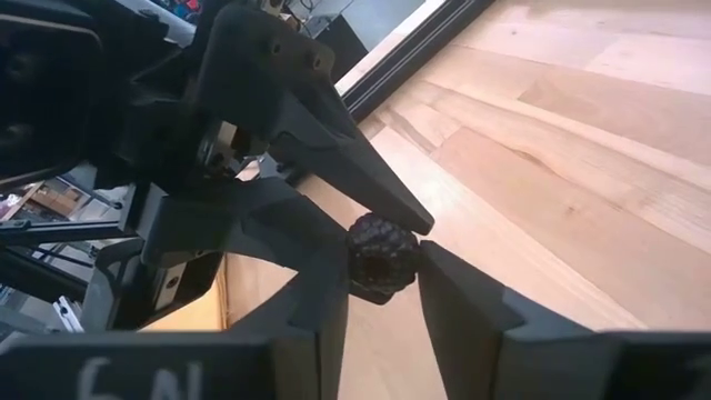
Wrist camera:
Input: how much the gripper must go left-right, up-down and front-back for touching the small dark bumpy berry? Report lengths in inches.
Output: Left: 0.1 inches / up: 0.2 inches / back: 0.2 inches
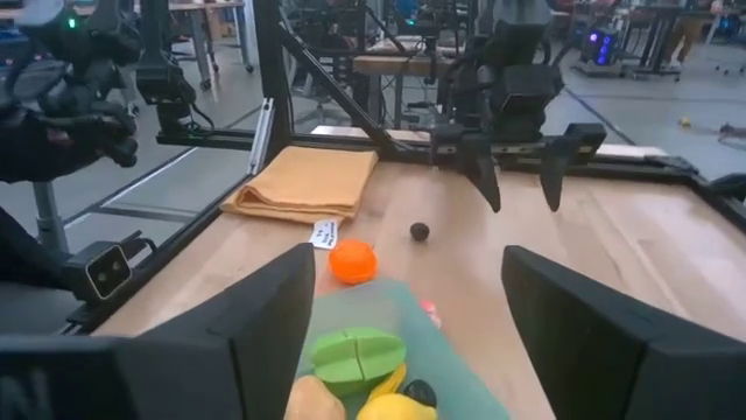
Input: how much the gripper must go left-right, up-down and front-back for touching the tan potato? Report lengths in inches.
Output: Left: 1.9 inches / down: 6.2 inches / forward: 3.7 inches
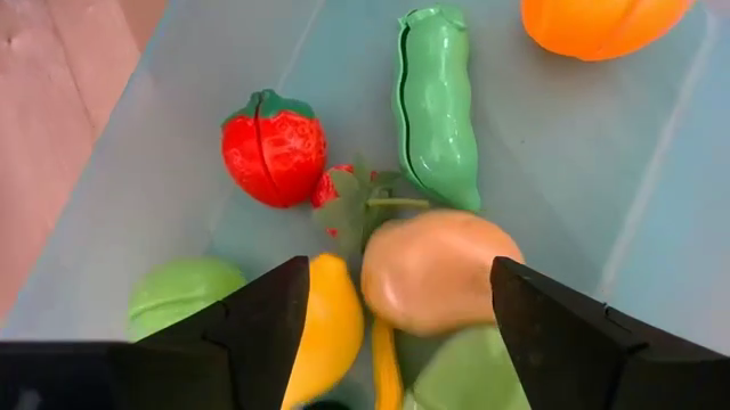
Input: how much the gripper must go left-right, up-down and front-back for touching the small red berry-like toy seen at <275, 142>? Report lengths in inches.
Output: Left: 1.8 inches / up: 1.2 inches / forward: 1.7 inches
